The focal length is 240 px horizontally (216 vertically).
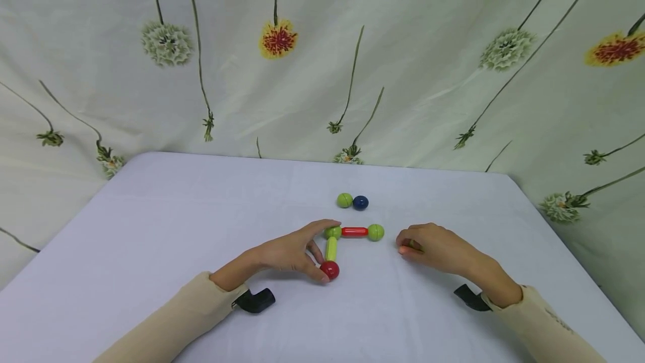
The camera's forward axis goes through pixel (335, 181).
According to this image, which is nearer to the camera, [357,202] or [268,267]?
[268,267]

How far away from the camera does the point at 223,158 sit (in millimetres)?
640

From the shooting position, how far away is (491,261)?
1.182 feet

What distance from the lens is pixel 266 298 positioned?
0.361 meters

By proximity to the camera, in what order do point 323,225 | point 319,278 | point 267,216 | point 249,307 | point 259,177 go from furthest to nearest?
1. point 259,177
2. point 267,216
3. point 323,225
4. point 319,278
5. point 249,307

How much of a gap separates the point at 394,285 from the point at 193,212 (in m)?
0.421

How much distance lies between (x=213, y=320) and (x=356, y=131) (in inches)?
18.55

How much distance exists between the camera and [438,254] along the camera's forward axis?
1.237ft

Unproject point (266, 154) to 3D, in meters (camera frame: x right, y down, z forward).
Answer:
(-0.181, -0.080, 0.640)

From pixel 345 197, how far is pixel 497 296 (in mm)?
315

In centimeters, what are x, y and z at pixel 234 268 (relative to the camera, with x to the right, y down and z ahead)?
(-13.8, 13.1, 33.3)

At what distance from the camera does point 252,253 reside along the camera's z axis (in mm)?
350

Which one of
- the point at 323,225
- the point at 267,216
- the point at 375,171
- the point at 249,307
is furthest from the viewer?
the point at 375,171

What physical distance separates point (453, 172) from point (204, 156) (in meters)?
0.679

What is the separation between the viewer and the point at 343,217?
52.9 cm

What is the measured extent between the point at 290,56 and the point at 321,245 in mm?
387

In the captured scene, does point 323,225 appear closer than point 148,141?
Yes

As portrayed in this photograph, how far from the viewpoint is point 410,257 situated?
1.504ft

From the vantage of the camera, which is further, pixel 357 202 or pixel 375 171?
pixel 375 171

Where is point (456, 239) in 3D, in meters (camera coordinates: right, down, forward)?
(0.196, 0.103, 0.394)

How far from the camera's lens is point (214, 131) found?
59.0 centimetres

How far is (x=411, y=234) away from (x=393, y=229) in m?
0.095

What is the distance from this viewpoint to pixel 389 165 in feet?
2.199
